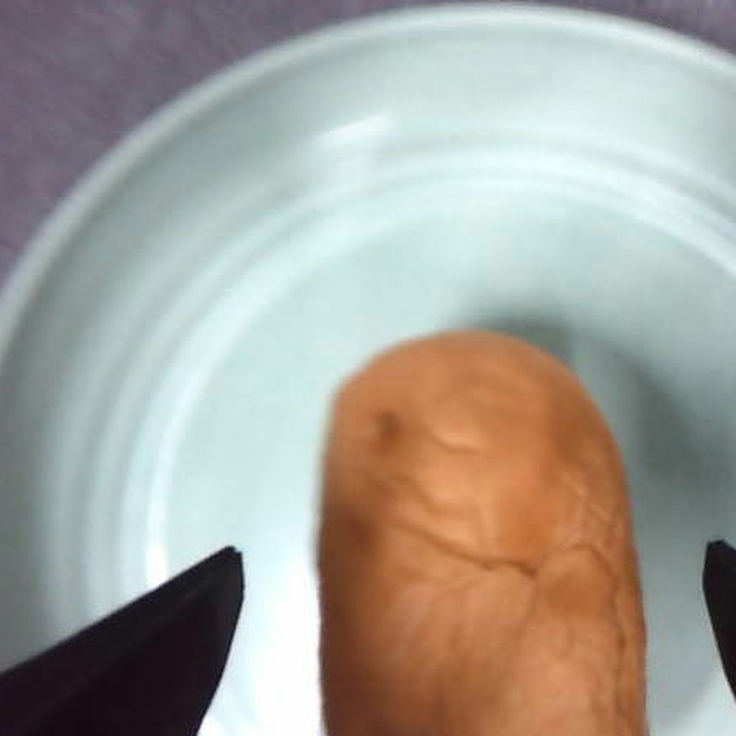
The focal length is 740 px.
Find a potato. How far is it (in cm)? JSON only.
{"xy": [484, 631], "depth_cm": 9.8}
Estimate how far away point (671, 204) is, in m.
0.137
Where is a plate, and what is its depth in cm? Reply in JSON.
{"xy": [594, 187], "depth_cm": 13.9}
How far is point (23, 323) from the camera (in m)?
0.140
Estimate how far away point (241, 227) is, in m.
0.146
